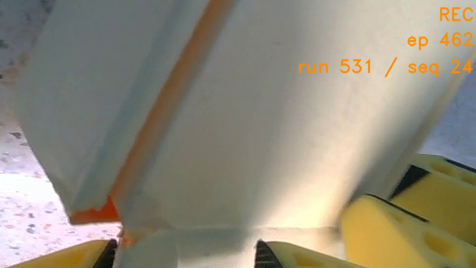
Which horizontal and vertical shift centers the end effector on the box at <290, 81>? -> 2.5 centimeters to the right; 3.9 centimeters up
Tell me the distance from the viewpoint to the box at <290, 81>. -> 9.3 centimeters
